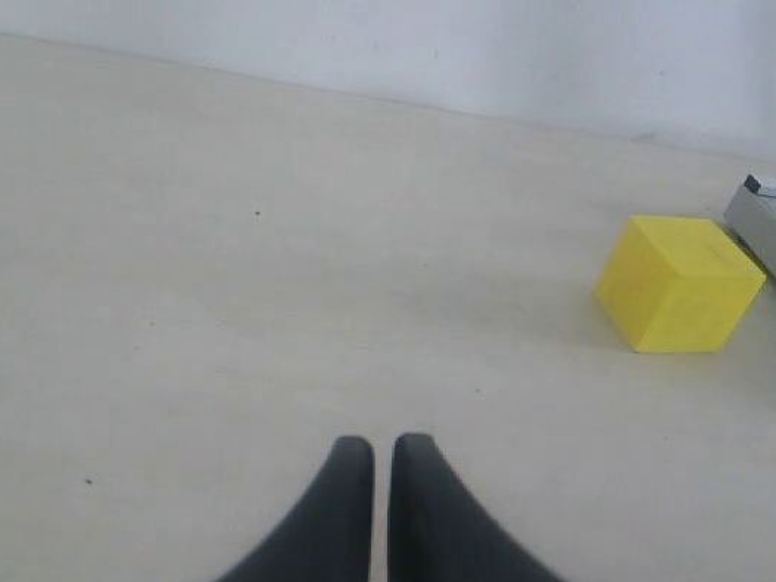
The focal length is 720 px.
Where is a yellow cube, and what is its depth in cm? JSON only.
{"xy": [678, 286], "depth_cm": 41.2}
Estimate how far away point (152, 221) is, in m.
0.45
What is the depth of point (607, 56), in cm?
67.0
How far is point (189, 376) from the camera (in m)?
0.35
